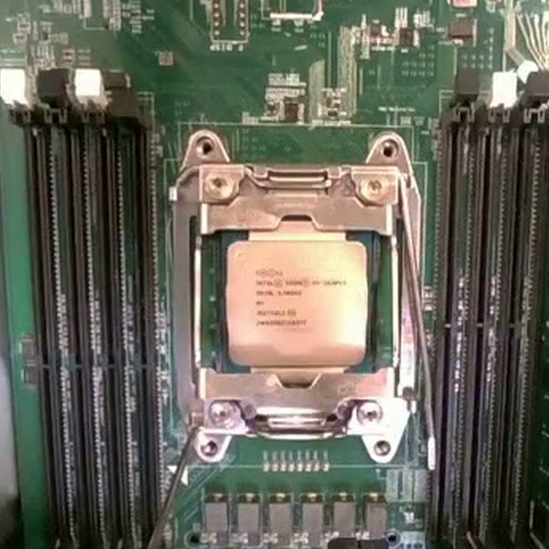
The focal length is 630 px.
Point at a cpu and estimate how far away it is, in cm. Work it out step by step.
Pixel: (298, 301)
Edge pixels: (225, 301), (368, 301)
Span in the image = 368 - 225 = 143 px
Real span ~ 4.4 cm
Distance = focal length * real span / span in the image = 630 * 4.4 / 143 = 19.4 cm
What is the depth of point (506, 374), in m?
0.20
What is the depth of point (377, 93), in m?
0.19
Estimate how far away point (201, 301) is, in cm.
19.6
